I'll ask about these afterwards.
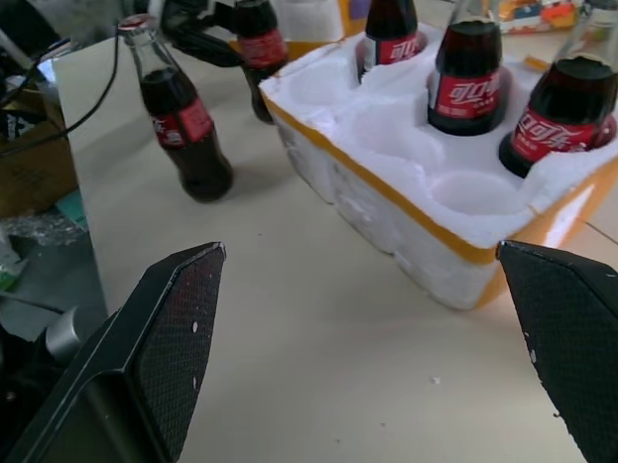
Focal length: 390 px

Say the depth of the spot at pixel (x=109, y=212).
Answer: Roughly 420 millimeters.
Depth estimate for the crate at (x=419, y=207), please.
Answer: Roughly 233 millimeters.
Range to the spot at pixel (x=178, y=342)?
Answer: Roughly 70 millimeters.
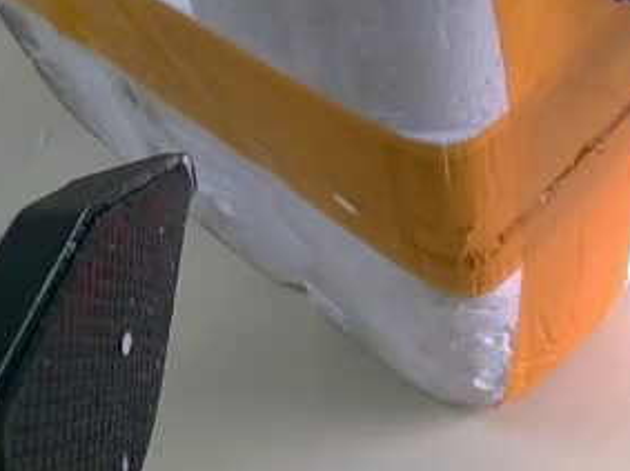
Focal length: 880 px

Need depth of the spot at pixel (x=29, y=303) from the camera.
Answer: Roughly 68 millimeters.
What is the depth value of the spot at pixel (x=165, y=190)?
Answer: Roughly 93 millimeters.
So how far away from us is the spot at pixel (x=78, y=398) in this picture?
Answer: Roughly 73 millimeters.
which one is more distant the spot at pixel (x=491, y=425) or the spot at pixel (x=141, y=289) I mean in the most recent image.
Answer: The spot at pixel (x=491, y=425).
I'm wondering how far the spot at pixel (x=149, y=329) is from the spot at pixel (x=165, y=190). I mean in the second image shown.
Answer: Roughly 14 millimeters.
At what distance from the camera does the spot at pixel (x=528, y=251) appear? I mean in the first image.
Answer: Roughly 90 millimeters.
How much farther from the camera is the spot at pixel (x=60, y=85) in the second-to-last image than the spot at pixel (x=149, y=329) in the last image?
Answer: 540 millimeters.
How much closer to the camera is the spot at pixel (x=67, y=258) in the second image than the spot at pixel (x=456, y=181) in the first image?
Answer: 209 millimeters.
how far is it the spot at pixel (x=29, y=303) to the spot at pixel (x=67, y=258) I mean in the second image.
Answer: Roughly 5 millimeters.
